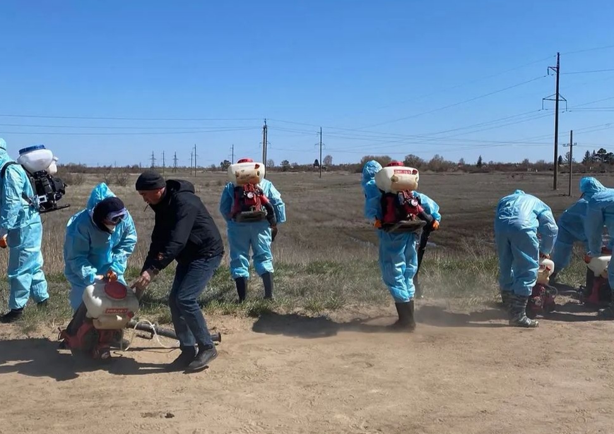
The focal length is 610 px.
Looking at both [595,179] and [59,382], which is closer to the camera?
[59,382]

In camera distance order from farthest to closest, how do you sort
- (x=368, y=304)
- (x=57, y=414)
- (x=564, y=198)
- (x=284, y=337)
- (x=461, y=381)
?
(x=564, y=198)
(x=368, y=304)
(x=284, y=337)
(x=461, y=381)
(x=57, y=414)

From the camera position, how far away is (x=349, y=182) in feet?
108

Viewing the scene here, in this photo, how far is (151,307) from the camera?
7336 mm

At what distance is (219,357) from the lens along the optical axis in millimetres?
5803

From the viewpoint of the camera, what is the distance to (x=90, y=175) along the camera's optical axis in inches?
1226

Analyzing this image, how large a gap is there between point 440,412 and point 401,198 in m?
2.57

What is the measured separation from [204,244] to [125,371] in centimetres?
131

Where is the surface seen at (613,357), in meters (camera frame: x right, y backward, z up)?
(3.02, -6.08, -1.38)

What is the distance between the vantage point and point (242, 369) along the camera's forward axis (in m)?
5.51

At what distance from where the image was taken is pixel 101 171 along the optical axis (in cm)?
3117

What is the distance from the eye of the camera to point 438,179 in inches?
949

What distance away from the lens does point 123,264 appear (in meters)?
6.18

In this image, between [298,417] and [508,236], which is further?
[508,236]

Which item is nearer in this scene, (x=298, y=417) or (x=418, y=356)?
(x=298, y=417)

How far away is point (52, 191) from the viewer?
22.4 ft

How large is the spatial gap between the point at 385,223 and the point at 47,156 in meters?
3.74

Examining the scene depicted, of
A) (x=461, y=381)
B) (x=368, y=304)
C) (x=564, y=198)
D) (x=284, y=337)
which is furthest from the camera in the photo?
(x=564, y=198)

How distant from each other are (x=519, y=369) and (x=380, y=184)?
2312 millimetres

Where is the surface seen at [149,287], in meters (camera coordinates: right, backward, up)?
(-2.22, -8.59, -0.98)

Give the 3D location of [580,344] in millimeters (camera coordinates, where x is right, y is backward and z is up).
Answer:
(2877, -6480, -1342)

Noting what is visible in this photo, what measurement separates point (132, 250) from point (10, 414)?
6.87 ft

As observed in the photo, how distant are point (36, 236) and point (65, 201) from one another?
16.7 m
